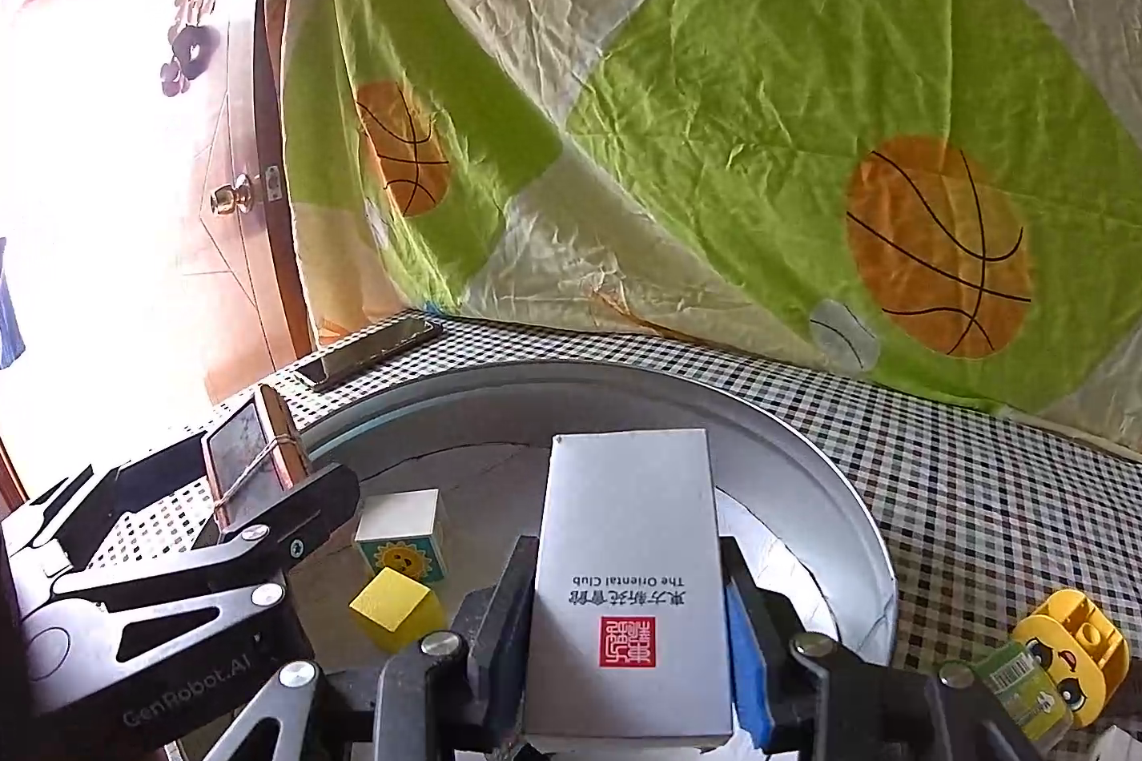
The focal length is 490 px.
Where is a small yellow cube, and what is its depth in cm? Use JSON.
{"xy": [396, 610], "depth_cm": 16.3}
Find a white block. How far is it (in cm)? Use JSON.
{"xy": [627, 654], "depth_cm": 8.8}
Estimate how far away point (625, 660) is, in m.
0.087
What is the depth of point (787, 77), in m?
0.268
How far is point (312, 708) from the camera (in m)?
0.055
